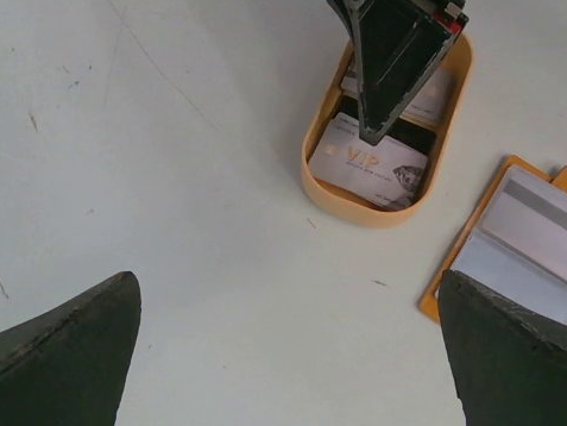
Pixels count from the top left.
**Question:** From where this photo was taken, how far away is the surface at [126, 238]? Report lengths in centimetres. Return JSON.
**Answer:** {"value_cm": 40.1}

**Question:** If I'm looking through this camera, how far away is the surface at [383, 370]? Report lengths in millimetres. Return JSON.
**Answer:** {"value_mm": 369}

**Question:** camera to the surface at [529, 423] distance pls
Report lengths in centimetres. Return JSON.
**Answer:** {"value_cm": 9.1}

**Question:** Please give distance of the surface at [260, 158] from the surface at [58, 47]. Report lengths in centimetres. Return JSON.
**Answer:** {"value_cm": 21.4}

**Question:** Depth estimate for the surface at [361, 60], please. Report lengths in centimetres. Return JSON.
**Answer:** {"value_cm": 32.3}

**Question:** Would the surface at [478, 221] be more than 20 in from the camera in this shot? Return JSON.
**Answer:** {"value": false}

